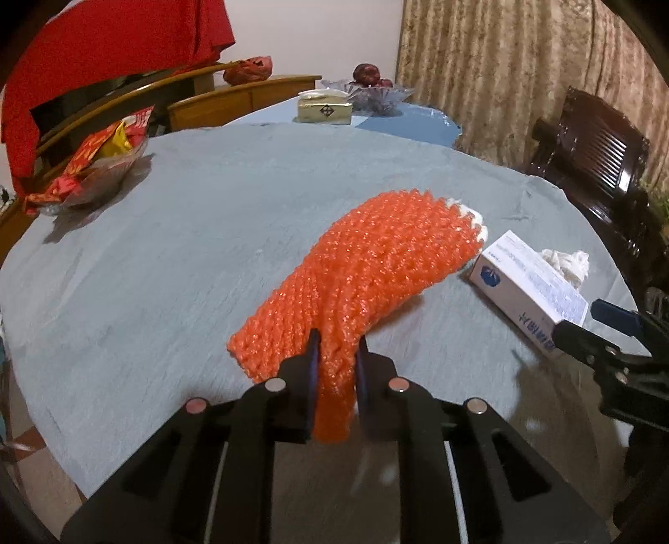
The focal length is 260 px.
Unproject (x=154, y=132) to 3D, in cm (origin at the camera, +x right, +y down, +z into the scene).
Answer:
(-96.6, -75.2, 95.1)

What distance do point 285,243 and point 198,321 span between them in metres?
0.099

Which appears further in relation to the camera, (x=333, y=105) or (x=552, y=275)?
(x=333, y=105)

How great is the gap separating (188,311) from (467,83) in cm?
237.3

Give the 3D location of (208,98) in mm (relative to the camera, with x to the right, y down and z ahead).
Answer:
(-561, -776, 833)

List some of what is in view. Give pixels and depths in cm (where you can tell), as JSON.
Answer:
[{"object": "orange foam net sleeve", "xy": [376, 268]}, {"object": "grey tablecloth", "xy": [188, 234], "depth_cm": 22.7}]

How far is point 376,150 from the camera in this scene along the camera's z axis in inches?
14.79

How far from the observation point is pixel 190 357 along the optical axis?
0.142 meters

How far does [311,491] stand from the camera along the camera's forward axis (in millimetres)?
94

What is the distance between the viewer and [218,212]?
25.2 cm

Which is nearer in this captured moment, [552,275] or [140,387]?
[140,387]

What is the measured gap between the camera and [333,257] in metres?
0.117

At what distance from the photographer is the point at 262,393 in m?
0.069

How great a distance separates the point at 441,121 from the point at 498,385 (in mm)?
797

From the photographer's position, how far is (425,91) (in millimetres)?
1788

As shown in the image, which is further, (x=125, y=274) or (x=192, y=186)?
(x=192, y=186)

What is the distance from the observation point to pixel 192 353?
5.67 inches

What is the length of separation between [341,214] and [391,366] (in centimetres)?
18.6
